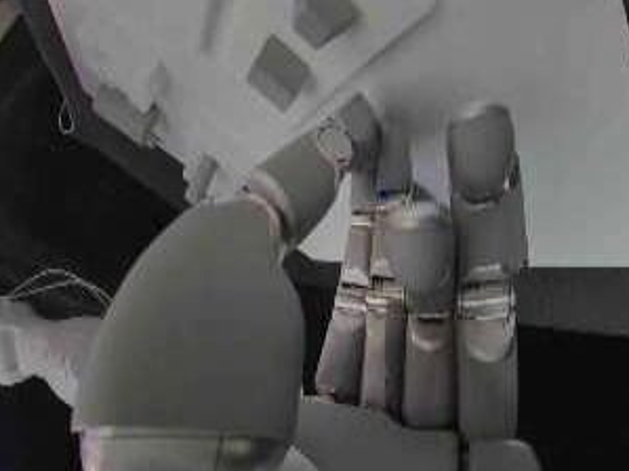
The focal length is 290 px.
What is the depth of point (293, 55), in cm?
11.0
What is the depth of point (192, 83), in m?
0.178
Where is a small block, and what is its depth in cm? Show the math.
Location: (278, 72)
Edges: (258, 56), (300, 91)
Apparent span = √((300 - 258)² + (91 - 56)²) = 55 px
Actual span ≈ 2.0 cm
Depth = focal length · actual span / apparent span = 290 · 2.0 / 55 = 10.5 cm
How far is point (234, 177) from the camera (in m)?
0.265
